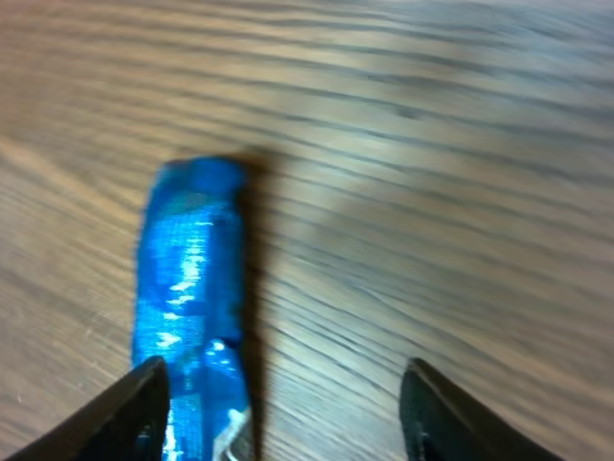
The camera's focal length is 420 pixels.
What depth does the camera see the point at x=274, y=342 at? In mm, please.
183 millimeters.
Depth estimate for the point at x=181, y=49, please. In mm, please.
158 millimeters.
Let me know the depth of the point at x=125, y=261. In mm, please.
194 millimeters.
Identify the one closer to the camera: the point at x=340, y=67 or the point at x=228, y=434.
The point at x=340, y=67.
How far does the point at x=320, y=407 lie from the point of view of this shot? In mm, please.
186 millimeters.
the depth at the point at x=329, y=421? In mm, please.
186 millimeters.
